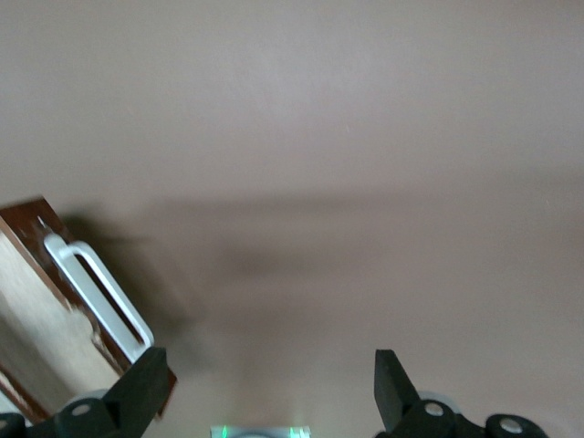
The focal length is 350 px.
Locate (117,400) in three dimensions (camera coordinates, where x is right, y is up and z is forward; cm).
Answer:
(-5.6, -5.6, 11.1)

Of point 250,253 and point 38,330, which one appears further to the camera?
point 250,253

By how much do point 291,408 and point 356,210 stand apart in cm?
41.7

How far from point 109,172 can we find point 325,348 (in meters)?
0.473

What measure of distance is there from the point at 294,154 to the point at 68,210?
375 millimetres

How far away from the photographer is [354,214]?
0.571 meters

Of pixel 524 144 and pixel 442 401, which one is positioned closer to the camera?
pixel 524 144

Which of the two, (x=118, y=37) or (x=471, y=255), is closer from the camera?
(x=118, y=37)

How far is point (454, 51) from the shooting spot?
0.500 metres

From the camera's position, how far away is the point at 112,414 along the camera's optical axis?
0.108m

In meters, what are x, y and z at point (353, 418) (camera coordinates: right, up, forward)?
(0.117, -0.387, 0.700)

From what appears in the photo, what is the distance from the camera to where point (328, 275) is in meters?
0.603

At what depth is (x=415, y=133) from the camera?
534 mm

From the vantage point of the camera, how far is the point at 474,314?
62.7cm

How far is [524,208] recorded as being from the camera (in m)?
0.567

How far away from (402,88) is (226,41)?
0.262 meters

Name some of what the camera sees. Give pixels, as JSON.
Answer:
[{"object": "seemingly plastic handle", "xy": [99, 297]}]

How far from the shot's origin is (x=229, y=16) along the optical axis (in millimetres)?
490
